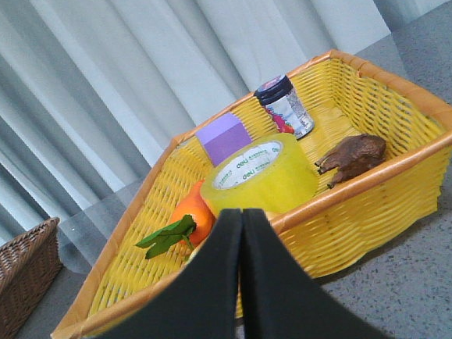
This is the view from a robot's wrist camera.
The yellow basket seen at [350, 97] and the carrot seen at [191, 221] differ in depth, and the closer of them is the carrot.
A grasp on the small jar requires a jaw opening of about 4 centimeters.
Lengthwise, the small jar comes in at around 8 centimeters.
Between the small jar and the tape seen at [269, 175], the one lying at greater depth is the small jar.
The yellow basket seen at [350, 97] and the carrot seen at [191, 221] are 23 centimeters apart.
